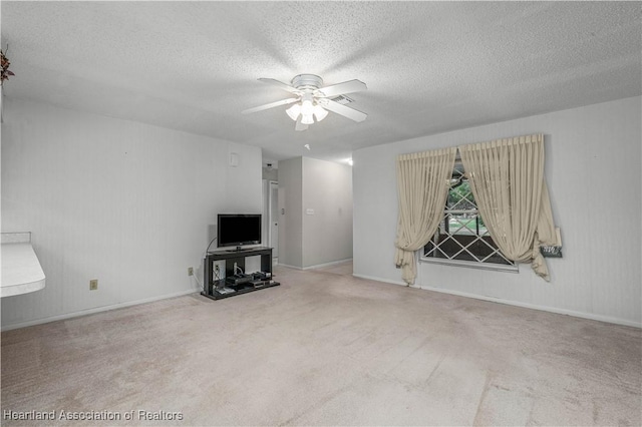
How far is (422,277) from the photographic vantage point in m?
4.56

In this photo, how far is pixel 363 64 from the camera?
236 cm

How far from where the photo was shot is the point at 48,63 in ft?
7.63

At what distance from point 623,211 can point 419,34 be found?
9.89 ft

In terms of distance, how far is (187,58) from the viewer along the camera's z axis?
88.8 inches

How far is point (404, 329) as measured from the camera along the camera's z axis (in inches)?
115

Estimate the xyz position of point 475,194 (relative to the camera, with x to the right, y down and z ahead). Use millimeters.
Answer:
(2065, -247, 3932)

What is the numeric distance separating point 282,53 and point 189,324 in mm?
2725

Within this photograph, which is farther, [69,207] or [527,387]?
[69,207]

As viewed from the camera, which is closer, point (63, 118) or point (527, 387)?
point (527, 387)

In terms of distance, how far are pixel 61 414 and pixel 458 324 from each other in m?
3.23

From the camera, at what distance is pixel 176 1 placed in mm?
1661

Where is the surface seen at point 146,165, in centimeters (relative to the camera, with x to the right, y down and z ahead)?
(-230, -63, 389)

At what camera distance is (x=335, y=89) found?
7.62 feet

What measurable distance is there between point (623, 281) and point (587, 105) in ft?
6.35

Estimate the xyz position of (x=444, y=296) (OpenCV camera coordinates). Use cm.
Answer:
(174, 116, 414)

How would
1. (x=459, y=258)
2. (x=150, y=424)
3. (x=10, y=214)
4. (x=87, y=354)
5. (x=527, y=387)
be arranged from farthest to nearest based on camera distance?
(x=459, y=258), (x=10, y=214), (x=87, y=354), (x=527, y=387), (x=150, y=424)

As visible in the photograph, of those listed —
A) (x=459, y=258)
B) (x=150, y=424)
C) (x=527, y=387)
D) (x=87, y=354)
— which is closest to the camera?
(x=150, y=424)

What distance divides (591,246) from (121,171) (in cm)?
558

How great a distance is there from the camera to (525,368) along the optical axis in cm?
219

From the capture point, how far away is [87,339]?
106 inches

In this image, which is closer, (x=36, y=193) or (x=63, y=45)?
(x=63, y=45)

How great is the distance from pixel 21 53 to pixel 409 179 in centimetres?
437
